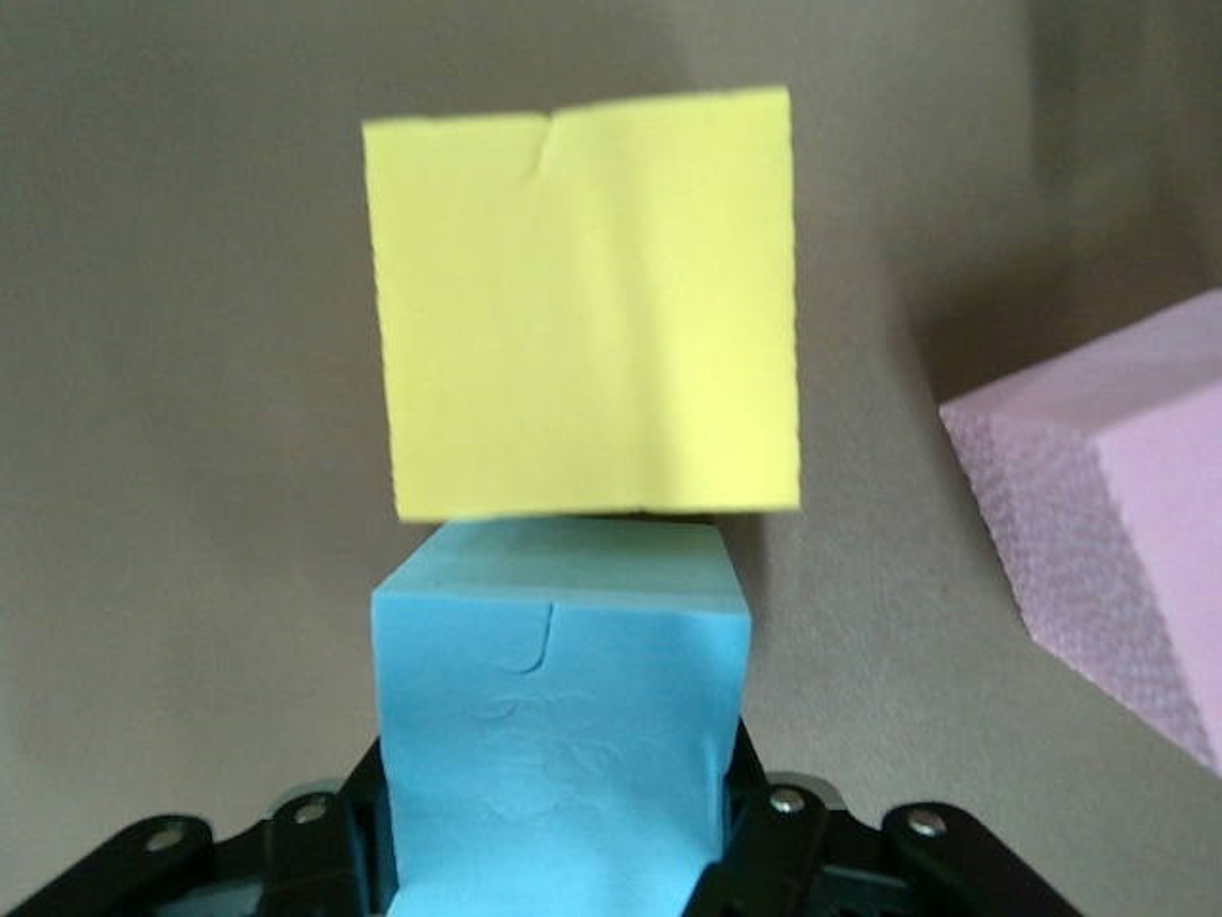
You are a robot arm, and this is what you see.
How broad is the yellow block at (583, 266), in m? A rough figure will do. Something like 0.06 m.
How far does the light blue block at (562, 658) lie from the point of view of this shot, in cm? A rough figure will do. Looks like 11 cm.
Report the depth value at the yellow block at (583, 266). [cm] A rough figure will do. The depth is 11 cm.
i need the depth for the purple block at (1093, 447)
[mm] Looks like 107 mm.
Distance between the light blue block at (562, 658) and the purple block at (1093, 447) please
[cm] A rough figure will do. approx 8 cm
